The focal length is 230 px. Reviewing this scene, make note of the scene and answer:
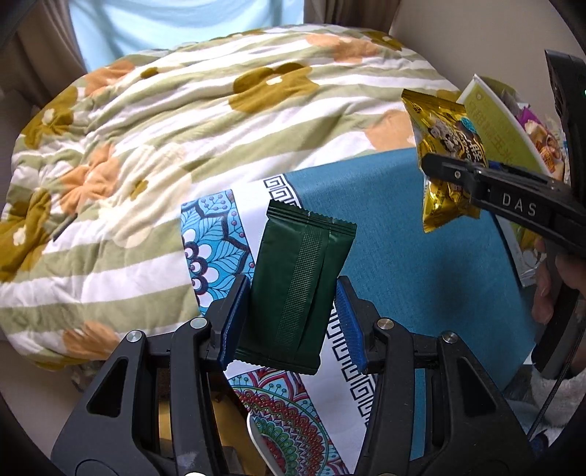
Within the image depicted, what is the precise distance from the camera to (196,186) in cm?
42.5

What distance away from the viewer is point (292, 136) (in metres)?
0.462

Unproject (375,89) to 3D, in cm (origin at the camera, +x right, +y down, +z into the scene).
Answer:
(25.6, -41.5, 57.2)

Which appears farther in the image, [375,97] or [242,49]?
[242,49]

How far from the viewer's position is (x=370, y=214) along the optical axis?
0.753 ft

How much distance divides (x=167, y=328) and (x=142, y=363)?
40.0cm

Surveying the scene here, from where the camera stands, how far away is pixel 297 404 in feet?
0.512

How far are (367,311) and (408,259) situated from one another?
16.0 cm

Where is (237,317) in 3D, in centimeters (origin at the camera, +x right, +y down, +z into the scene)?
(-2.3, 3.8, 8.6)

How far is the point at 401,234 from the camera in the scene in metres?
0.223

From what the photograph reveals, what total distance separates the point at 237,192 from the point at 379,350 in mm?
215

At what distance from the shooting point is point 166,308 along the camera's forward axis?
364mm

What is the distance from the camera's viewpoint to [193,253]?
0.201 m

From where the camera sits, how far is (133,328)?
34.1 centimetres

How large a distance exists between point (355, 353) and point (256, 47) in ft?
2.837

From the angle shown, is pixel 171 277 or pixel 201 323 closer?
pixel 201 323

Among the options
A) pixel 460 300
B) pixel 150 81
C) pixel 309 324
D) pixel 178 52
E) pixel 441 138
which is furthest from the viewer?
pixel 178 52

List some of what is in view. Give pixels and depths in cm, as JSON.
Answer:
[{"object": "gold bag", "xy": [446, 150], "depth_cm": 13.8}, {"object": "dark green snack packet", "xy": [298, 286], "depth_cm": 10.8}, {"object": "patterned cloth", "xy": [403, 256], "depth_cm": 21.4}]
